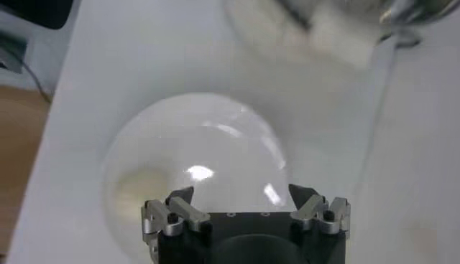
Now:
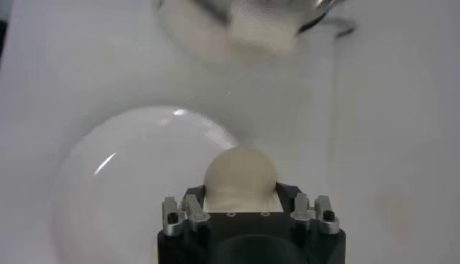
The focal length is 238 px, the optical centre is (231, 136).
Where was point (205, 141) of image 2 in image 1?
[249, 134]
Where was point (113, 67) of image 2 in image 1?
[173, 48]
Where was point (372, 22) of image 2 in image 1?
[441, 34]
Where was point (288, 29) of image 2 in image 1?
[368, 40]
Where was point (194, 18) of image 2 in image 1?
[267, 12]
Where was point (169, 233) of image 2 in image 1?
on the gripper
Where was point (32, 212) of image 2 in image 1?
[86, 173]
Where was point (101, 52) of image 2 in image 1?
[165, 30]
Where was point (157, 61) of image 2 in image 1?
[215, 47]
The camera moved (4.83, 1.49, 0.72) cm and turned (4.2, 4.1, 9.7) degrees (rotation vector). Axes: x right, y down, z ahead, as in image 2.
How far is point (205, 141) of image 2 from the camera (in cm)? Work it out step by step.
In image 1: (249, 134)
Lens distortion: small
Corrected for the turn = (249, 134) rotated by (-4.2, -4.1, -9.7) degrees = (233, 150)
Shift in x = 233 - 205 = 28 px
Pixels from centre = 233 - 231 = 2 px
Depth = (focal length * move right - pixels from centre * move ahead) / shift = (238 * 4.83 - 2 * 0.72) / 28 = (1149.54 - 1.44) / 28 = 1148.1 / 28 = 41.0 cm
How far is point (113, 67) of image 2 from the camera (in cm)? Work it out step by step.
In image 1: (173, 48)
Lens distortion: small
Corrected for the turn = (173, 48) rotated by (-4.2, -4.1, -9.7) degrees = (144, 78)
Shift in x = 144 - 113 = 31 px
Pixels from centre = 144 - 231 = -87 px
Depth = (focal length * move right - pixels from centre * move ahead) / shift = (238 * 4.83 - (-87) * 0.72) / 31 = (1149.54 - (-62.64)) / 31 = 1212.18 / 31 = 39.1 cm
